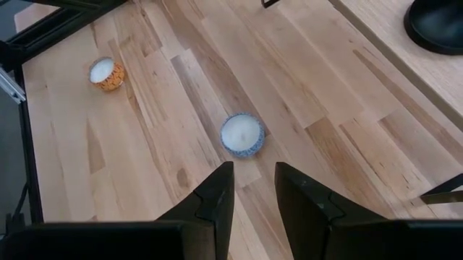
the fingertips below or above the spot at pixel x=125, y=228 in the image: above
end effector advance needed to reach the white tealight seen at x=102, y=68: 35.1 cm
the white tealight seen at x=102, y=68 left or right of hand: left
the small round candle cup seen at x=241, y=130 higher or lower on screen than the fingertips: higher
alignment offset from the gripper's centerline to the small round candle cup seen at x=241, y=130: left 0.3 cm / down 6.3 cm
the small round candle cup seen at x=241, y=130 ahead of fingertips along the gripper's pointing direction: 22.1 cm
